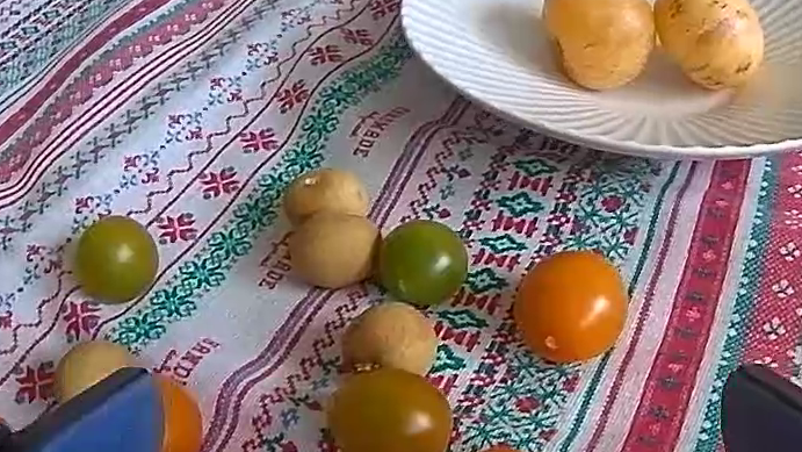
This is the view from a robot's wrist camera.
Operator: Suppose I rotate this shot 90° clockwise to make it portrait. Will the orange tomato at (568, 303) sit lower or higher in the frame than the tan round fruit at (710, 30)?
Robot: Higher.
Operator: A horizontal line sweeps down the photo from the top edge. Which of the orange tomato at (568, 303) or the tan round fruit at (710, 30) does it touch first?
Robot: The tan round fruit.
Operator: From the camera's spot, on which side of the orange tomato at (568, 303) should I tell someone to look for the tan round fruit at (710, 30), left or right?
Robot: Right.
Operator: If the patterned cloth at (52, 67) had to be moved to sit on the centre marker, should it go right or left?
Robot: Right.
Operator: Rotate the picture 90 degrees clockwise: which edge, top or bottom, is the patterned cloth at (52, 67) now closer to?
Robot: Top.
